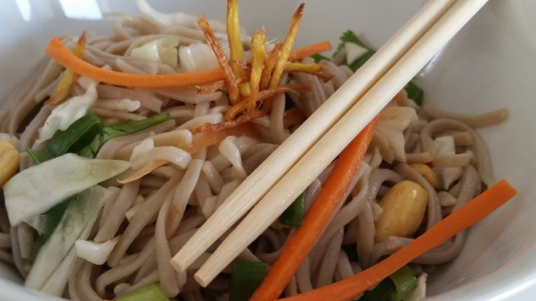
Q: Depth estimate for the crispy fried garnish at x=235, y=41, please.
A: 178 mm
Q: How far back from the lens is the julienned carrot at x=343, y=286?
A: 154 mm
